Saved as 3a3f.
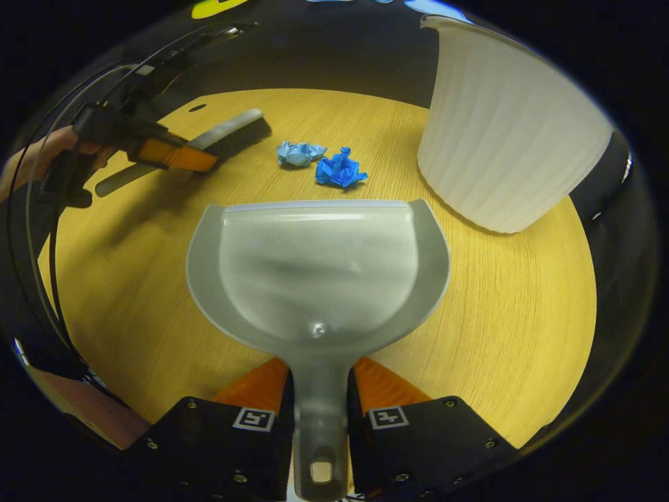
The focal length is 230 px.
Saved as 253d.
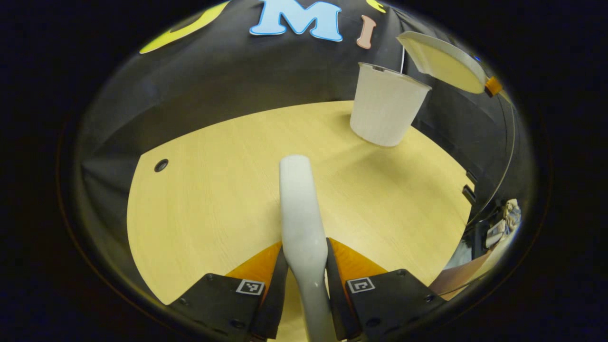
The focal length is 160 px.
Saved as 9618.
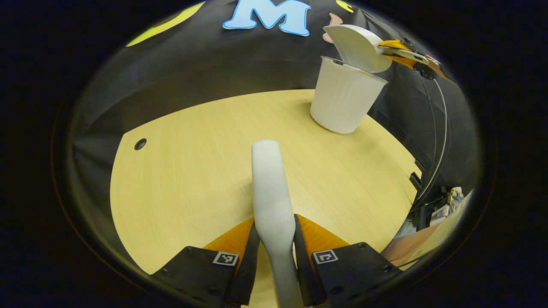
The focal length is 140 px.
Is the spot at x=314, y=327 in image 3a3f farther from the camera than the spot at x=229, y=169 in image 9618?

no

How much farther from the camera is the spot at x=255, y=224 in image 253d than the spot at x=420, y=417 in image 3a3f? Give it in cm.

17.6 cm

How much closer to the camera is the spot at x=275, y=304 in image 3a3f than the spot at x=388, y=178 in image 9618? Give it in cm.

16.2 cm

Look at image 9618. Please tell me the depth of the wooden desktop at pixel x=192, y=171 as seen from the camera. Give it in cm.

27.9 cm

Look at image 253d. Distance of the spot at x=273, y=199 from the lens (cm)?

27.6 cm

